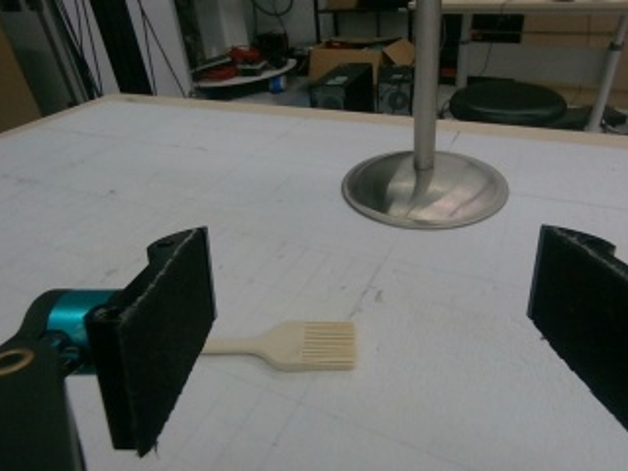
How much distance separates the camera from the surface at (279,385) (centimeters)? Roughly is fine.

22 centimeters

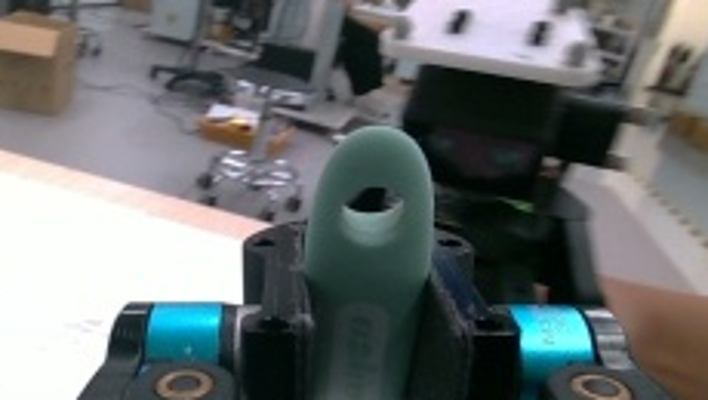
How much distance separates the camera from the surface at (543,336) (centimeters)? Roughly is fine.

8 centimeters

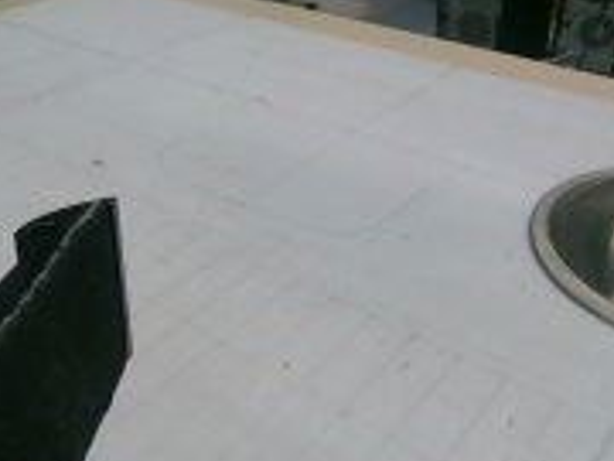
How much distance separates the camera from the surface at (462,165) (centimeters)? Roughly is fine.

40 centimeters

